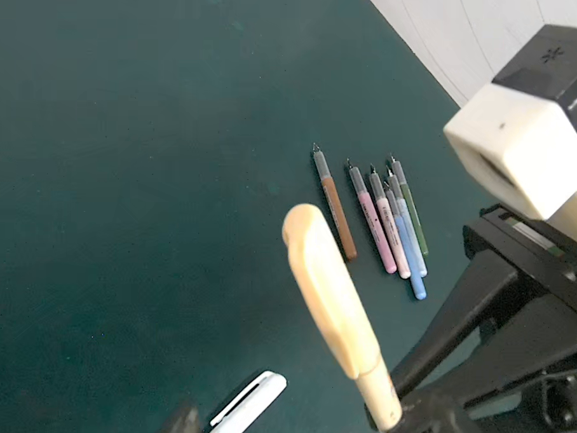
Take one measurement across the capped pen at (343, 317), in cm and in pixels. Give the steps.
Real size ≈ 1.3 cm
Endpoints: (318, 329), (363, 309)
Size in pixels = sqrt((363 - 318)^2 + (329 - 309)^2) = 49 px
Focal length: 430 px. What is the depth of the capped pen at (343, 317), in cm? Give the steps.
Depth = focal length * real size / size in pixels = 430 * 1.3 / 49 = 11.4 cm
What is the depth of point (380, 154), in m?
0.50
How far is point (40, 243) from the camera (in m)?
0.28
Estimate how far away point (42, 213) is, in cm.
29.4
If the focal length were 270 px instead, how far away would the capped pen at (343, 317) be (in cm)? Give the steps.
Depth = focal length * real size / size in pixels = 270 * 1.3 / 49 = 7.2 cm
